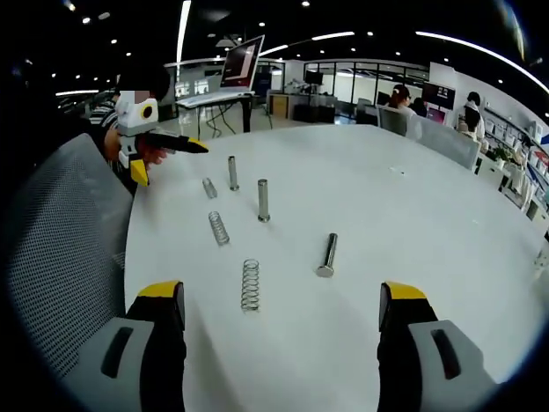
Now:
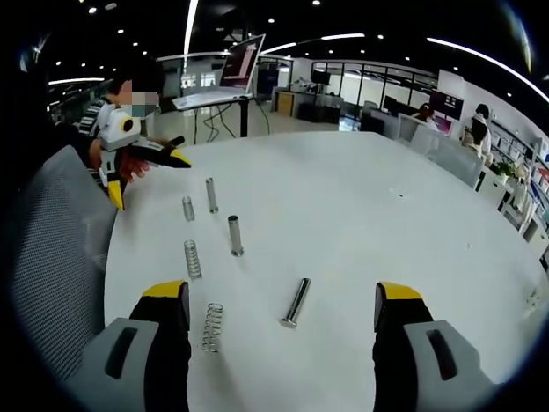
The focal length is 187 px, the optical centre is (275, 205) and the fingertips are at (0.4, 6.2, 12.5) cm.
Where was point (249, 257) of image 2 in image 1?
[275, 222]
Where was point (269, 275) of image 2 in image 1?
[297, 234]
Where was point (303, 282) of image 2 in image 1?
[331, 236]
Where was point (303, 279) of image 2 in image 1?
[331, 234]
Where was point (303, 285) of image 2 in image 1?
[331, 239]
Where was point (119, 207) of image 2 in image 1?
[142, 184]
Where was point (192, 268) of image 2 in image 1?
[219, 235]
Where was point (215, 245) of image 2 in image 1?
[239, 215]
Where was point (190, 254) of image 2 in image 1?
[216, 225]
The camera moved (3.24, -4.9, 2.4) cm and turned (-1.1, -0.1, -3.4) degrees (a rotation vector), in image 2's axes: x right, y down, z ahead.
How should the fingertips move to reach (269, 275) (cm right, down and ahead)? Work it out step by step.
In image 1: (297, 234)
Lens distortion: too large to triangulate
Depth by eye ~ 21.0 cm
Right of the camera ~ -0.7 cm
Down from the camera ~ 8.3 cm
Offset = (right, down, depth) - fingertips = (-0.7, 8.3, 21.0) - (0.4, 6.2, 12.5) = (-1.1, 2.1, 8.5) cm
Would the fingertips close on that exact spot? no
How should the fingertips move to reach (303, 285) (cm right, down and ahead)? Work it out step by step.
In image 1: (331, 239)
Lens distortion: too large to triangulate
Depth by eye ~ 19.2 cm
Right of the camera ~ 3.1 cm
Down from the camera ~ 8.9 cm
Offset = (right, down, depth) - fingertips = (3.1, 8.9, 19.2) - (0.4, 6.2, 12.5) = (2.7, 2.7, 6.7) cm
Would the fingertips close on that exact spot? no
